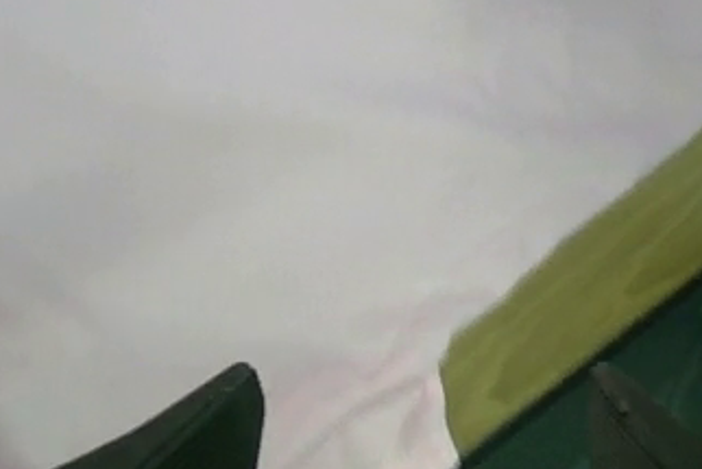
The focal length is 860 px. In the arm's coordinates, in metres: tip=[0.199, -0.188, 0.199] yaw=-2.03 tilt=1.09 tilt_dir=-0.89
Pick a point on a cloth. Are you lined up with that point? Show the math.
Cloth: at (199, 55)
Where the gripper would land if lowered straight down: (110, 355)
Offset right in the picture ~ 0.027 m
Offset up in the picture ~ 0.107 m
Picture right, in the arm's axes = (cos(yaw), sin(yaw)) = (cos(-2.03), sin(-2.03)) = (-0.443, -0.896)
Picture up, in the arm's axes = (-sin(yaw), cos(yaw)) = (0.896, -0.443)
Move = offset right * picture right + offset up * picture up = 0.027 * (-0.443, -0.896) + 0.107 * (0.896, -0.443) = (0.084, -0.072) m
Target = tip + move = (0.199, -0.188) + (0.084, -0.072) = (0.283, -0.260) m
Length of the move = sqrt(0.084**2 + (-0.072)**2) = 0.111 m
Lined up (within 0.02 m)? 0.111 >= 0.02, so no
